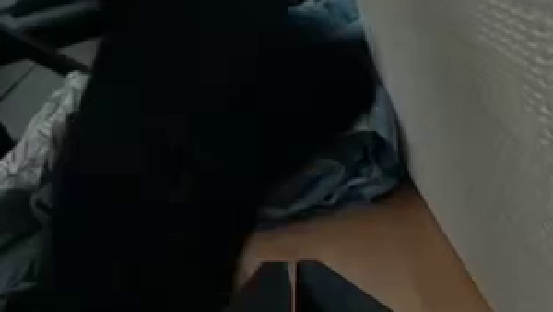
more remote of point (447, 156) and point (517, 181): point (447, 156)
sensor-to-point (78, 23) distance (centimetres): 105.8
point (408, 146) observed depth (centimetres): 43.8
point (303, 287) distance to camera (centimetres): 9.9
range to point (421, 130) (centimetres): 37.4
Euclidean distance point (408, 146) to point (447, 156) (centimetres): 11.0
